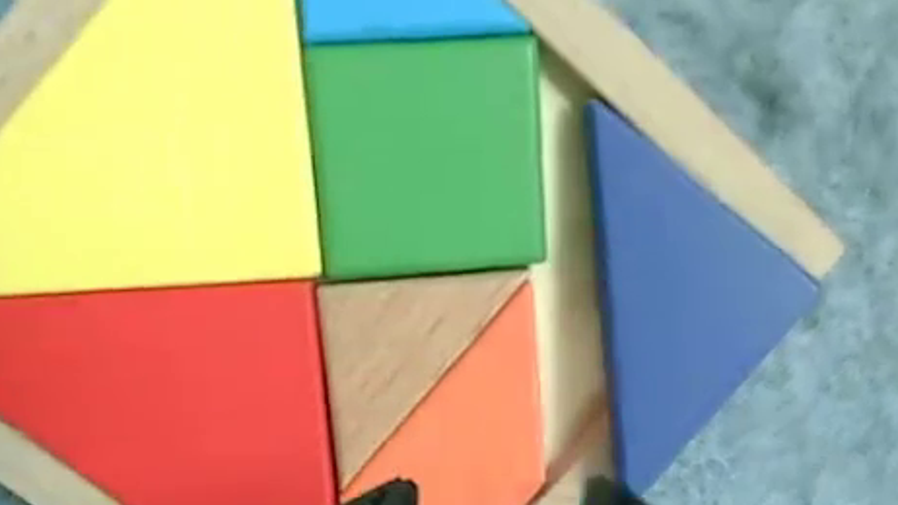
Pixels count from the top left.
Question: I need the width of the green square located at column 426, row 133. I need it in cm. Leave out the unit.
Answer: 3.4

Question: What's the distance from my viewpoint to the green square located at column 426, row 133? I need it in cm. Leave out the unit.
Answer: 13.3

